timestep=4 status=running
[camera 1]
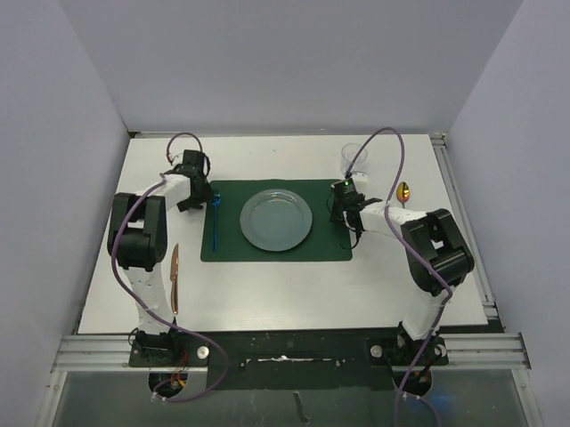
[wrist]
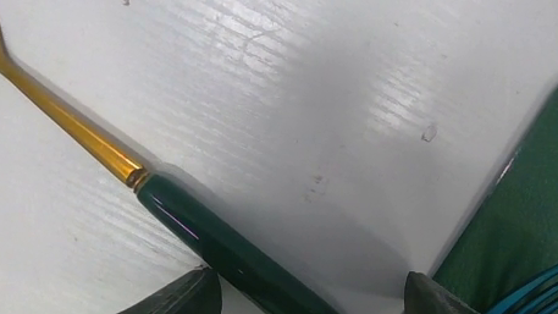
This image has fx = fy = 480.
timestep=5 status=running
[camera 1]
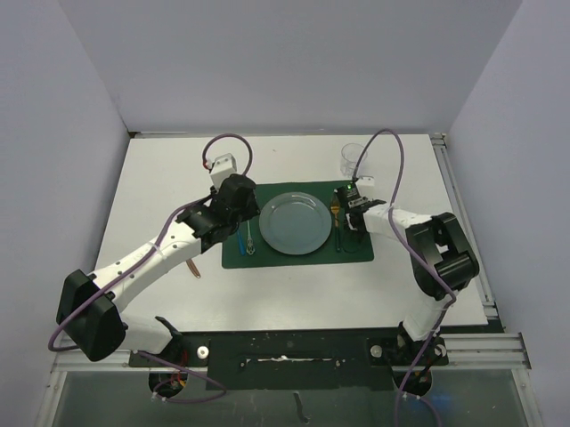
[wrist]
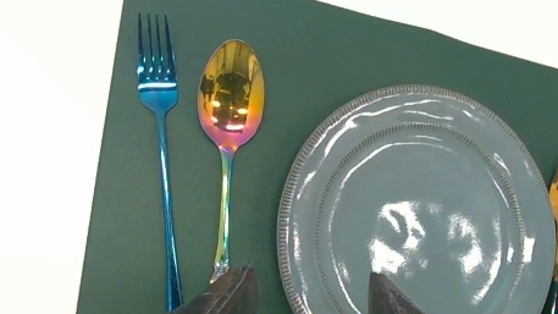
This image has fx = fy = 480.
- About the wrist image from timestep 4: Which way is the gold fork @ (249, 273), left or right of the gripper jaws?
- left
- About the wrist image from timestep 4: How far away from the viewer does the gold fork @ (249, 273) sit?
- 5.5 inches
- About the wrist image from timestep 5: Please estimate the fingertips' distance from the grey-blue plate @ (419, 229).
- 8.5 inches
